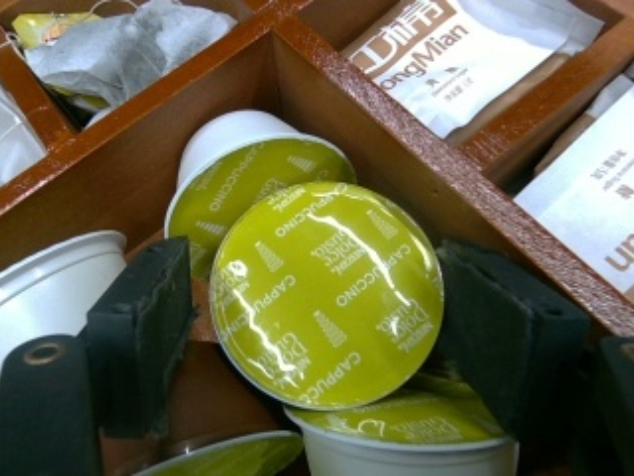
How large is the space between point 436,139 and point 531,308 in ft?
0.14

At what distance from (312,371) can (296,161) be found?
49 millimetres

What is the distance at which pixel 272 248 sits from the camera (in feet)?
0.31

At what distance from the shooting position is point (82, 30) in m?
0.11

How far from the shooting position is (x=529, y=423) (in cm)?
6.9

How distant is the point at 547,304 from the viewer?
67 millimetres

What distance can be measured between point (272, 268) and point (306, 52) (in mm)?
54

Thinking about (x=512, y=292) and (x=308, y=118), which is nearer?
(x=512, y=292)

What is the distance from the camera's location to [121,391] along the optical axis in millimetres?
62

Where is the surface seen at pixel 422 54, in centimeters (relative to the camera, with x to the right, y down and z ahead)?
(3.0, -5.2, 12.6)

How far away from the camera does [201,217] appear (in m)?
0.10

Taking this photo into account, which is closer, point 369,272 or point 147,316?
point 147,316

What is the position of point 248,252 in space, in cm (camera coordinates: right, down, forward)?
(-1.6, 0.3, 9.6)

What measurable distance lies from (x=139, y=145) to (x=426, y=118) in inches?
2.96

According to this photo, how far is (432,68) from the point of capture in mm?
124

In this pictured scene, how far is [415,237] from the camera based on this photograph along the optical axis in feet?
0.30

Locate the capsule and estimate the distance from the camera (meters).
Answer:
[325, 292], 0.092 meters

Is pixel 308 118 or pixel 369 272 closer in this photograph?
pixel 369 272
